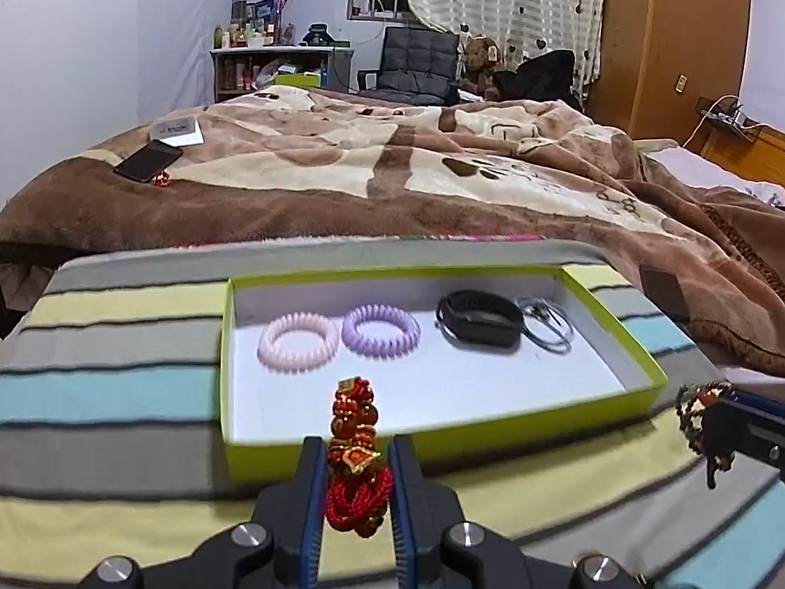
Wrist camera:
Distance of the black wristband from the lens in millimetres?
304
What does the black wristband measure across in millimetres?
65
How far off is the plush brown blanket located at (287, 160) from the black wristband located at (474, 316) in millimetres?
635
What's the depth to the striped cloth in millimetres?
207
